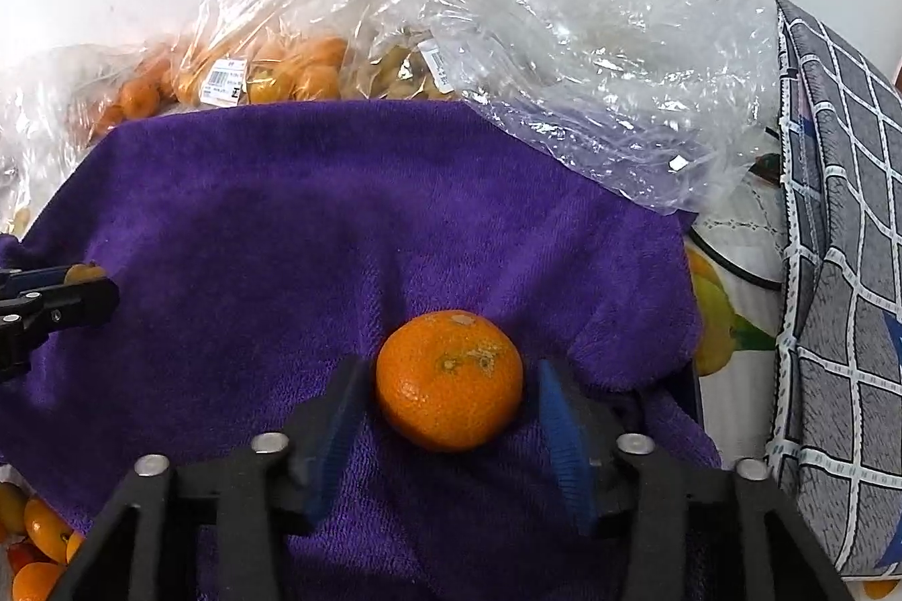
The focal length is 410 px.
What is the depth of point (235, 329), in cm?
14.6
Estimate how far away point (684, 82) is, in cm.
15.0
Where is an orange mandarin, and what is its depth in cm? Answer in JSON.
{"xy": [449, 379], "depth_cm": 10.3}
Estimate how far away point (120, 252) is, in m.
0.177
